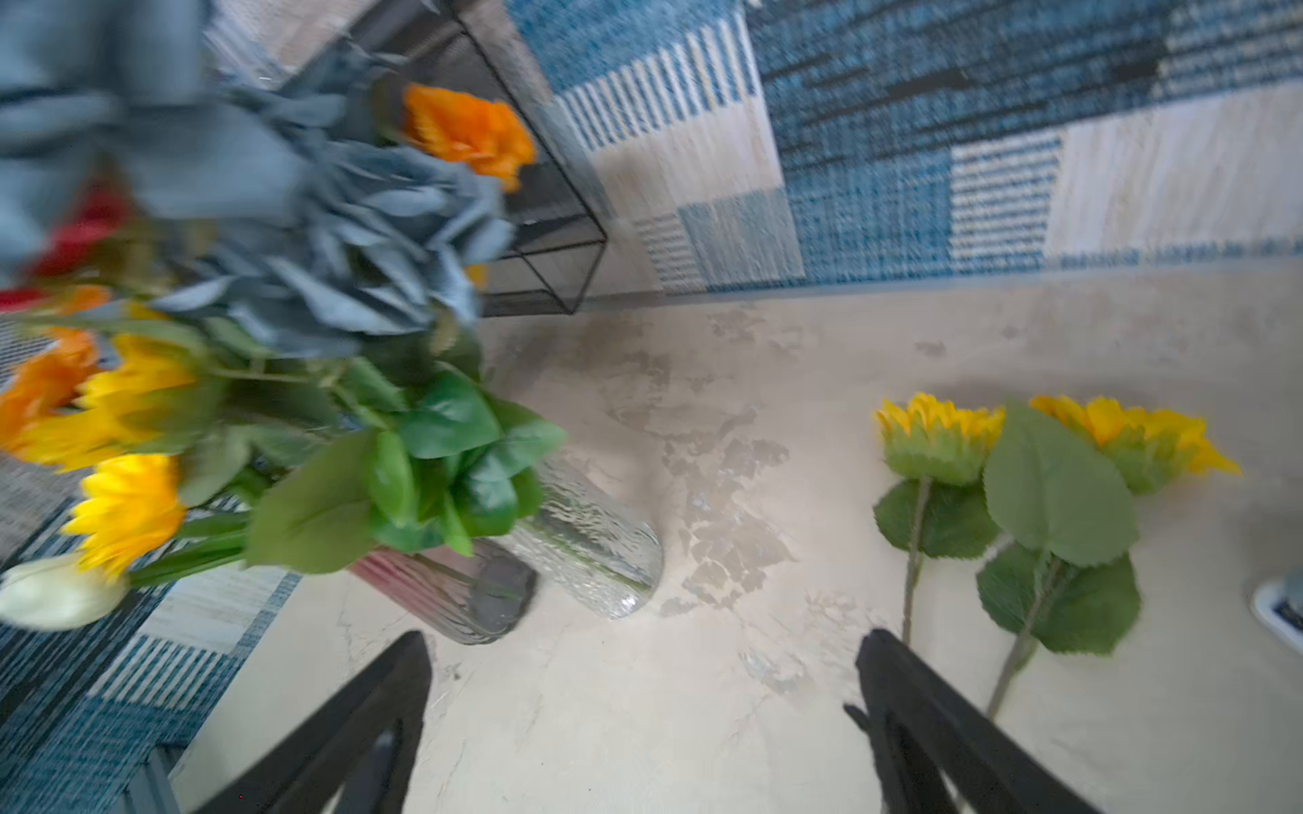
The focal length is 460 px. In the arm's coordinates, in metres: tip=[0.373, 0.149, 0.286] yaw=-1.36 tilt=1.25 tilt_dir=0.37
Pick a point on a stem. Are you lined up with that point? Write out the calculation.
Stem: pixel (925, 481)
Spot straight below the gripper: (843, 794)
Error right in the image ≈ 0.103 m
Error up in the image ≈ 0.156 m
Image right, in the arm's axes = (cos(yaw), sin(yaw)) = (cos(-1.36), sin(-1.36)) = (0.209, -0.978)
Image up, in the arm's axes = (-sin(yaw), cos(yaw)) = (0.978, 0.209)
Move = error right × image right + error up × image up = 0.103 × (0.209, -0.978) + 0.156 × (0.978, 0.209) = (0.174, -0.068) m
New position = tip + move = (0.373, 0.149) + (0.174, -0.068) = (0.547, 0.081) m
Length of the move = √(0.174² + (-0.068)²) = 0.187 m
Lined up (within 0.02 m)? 0.187 ≥ 0.02, so no
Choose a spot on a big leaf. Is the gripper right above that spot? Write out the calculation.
Big leaf: pixel (1061, 501)
Spot straight below the gripper: (843, 794)
Error right in the image ≈ 0.162 m
Error up in the image ≈ 0.119 m
Image right, in the arm's axes = (cos(yaw), sin(yaw)) = (cos(-1.36), sin(-1.36)) = (0.209, -0.978)
Image up, in the arm's axes = (-sin(yaw), cos(yaw)) = (0.978, 0.209)
Move = error right × image right + error up × image up = 0.162 × (0.209, -0.978) + 0.119 × (0.978, 0.209) = (0.150, -0.134) m
New position = tip + move = (0.373, 0.149) + (0.150, -0.134) = (0.523, 0.015) m
Length of the move = √(0.150² + (-0.134)²) = 0.201 m
Lined up (within 0.02 m)? 0.201 ≥ 0.02, so no
